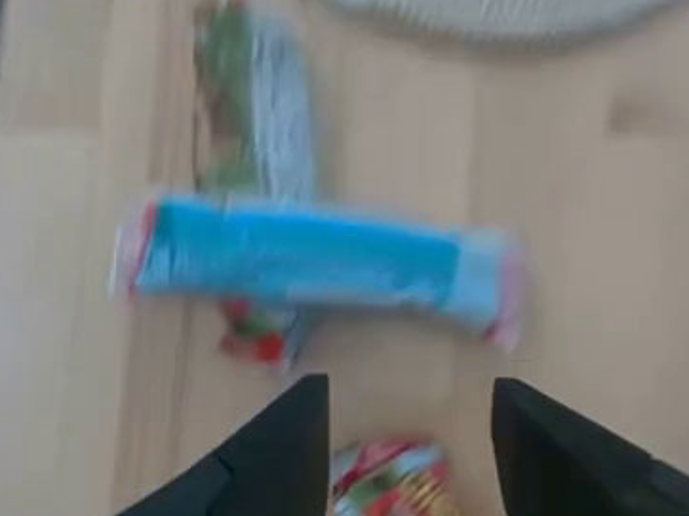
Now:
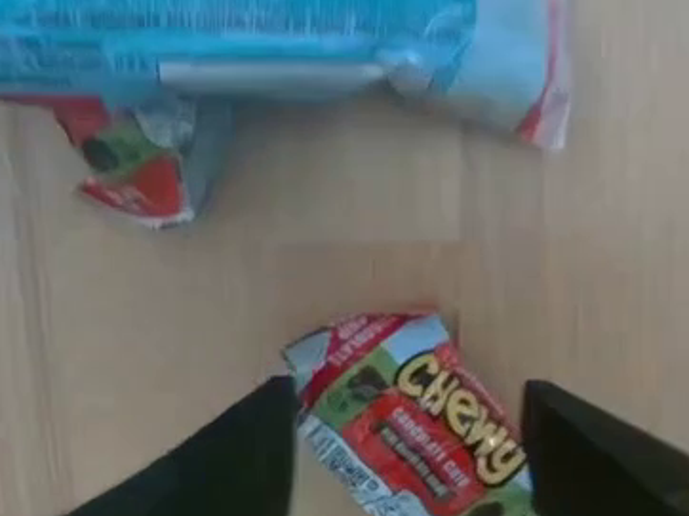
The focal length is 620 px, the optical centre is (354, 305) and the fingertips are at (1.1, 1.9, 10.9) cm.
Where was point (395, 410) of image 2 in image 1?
[397, 503]
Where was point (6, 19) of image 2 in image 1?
[214, 260]
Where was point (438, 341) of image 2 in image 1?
[429, 460]
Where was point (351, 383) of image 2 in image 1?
[370, 482]
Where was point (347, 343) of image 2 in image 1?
[370, 457]
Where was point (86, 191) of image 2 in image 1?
[224, 344]
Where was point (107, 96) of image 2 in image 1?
[254, 299]
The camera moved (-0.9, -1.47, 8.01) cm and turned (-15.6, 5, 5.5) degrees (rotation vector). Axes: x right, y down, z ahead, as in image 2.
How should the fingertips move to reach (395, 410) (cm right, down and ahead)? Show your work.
In image 1: (397, 503)
Lens distortion: small
Without the rotation = (397, 503) rotated by (15.6, -5, -5.5) degrees = (352, 326)
Disparity in y = 326 - 410 = -84 px
Pixels from centre = 326 - 305 = 21 px
Depth = (focal length * move down - pixels from centre * move ahead) / disparity = (620 * (-1.47) - 21 * 8.01) / (-84) = (-911.4 - 168.21) / (-84) = -1079.61 / (-84) = 12.9 cm
Right of the camera = (x - centre x) * depth / focal length = (395 - 354) * 12.9 / 620 = 0.9 cm
Down from the camera = (y - centre y) * depth / focal length = (410 - 305) * 12.9 / 620 = 2.2 cm
From the fingertips = (right, down, depth) - fingertips = (0.9, 2.2, 12.9) - (1.1, 1.9, 10.9) = (-0.2, 0.3, 2.0) cm
Between the fingers? no
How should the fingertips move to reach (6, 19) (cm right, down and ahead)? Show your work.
In image 1: (214, 260)
Lens distortion: small
Without the rotation = (214, 260) rotated by (15.6, -5, -5.5) degrees = (133, 97)
Disparity in x = 133 - 6 = 127 px
Pixels from centre = 133 - 354 = -221 px
Depth = (focal length * move right - pixels from centre * move ahead) / disparity = (620 * (-0.9) - (-221) * 8.01) / 127 = (-558 - (-1770.21)) / 127 = 1212.21 / 127 = 9.5 cm
Right of the camera = (x - centre x) * depth / focal length = (6 - 354) * 9.5 / 620 = -5.3 cm
Down from the camera = (y - centre y) * depth / focal length = (19 - 305) * 9.5 / 620 = -4.4 cm
From the fingertips = (right, down, depth) - fingertips = (-5.3, -4.4, 9.5) - (1.1, 1.9, 10.9) = (-6.4, -6.3, -1.4) cm
Between the fingers? no
